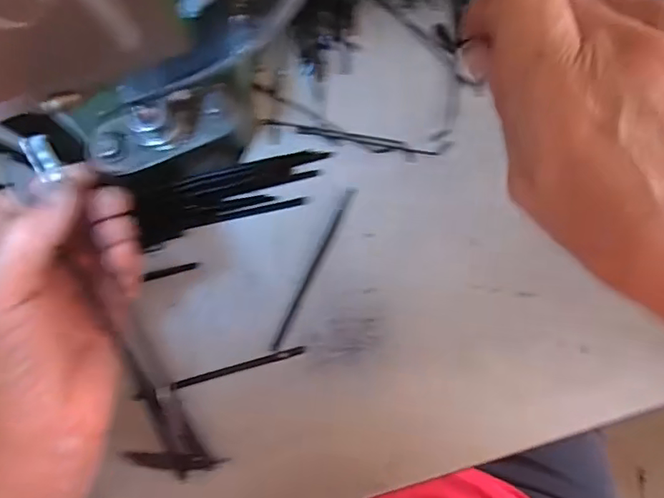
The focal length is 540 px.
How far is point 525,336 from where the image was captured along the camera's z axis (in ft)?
0.956

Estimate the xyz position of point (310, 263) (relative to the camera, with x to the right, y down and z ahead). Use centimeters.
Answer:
(-1.2, 0.8, 29.9)

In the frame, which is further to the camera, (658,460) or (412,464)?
(658,460)

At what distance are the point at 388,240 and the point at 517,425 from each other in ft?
0.394

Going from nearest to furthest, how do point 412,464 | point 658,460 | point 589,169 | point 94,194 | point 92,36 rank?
point 92,36 < point 589,169 < point 94,194 < point 412,464 < point 658,460

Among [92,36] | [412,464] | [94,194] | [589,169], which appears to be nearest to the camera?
[92,36]

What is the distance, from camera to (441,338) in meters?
0.297

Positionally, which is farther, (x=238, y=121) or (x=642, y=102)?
(x=238, y=121)

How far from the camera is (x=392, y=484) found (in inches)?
11.13

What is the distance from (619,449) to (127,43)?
3.646 ft

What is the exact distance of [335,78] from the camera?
0.309 meters

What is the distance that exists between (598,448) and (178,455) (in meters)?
0.355

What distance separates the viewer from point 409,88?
306 millimetres

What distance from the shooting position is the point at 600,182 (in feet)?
0.529

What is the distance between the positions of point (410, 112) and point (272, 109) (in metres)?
0.078

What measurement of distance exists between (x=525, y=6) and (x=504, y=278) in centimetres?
16.5

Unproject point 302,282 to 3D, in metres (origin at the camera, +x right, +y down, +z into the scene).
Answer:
(-0.017, 0.019, 0.298)

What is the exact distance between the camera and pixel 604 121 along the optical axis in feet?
0.503

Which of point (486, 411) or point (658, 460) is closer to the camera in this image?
point (486, 411)

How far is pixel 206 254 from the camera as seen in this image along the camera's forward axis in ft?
0.996

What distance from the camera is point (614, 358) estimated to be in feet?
0.931

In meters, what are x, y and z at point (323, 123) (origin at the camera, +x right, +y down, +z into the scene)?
(-0.005, -0.071, 0.308)

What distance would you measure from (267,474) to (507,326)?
0.154 m
